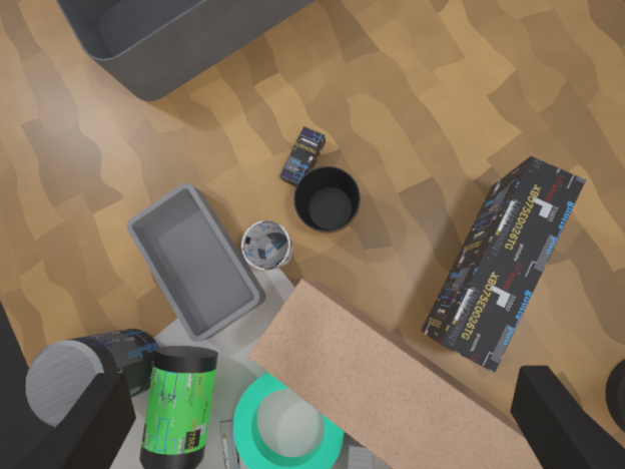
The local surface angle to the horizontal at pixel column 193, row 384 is 42°.
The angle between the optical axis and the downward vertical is 10°.
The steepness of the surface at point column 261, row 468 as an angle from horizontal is 0°.
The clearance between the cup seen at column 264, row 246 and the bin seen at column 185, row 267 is 0.7 in.
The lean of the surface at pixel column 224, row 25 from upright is 0°.
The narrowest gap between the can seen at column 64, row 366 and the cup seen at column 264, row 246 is 5.8 in.
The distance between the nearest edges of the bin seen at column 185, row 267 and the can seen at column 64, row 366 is 1.8 in.
